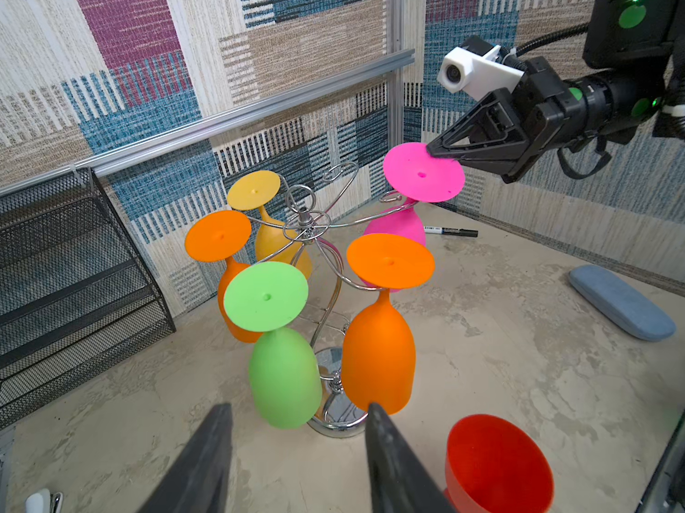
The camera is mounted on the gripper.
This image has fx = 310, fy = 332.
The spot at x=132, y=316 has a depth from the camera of 24 inches.
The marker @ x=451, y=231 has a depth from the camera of 33 inches.
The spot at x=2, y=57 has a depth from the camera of 14 inches.
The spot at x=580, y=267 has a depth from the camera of 27 inches.
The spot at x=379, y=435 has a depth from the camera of 3 inches.
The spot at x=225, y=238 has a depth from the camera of 13 inches.
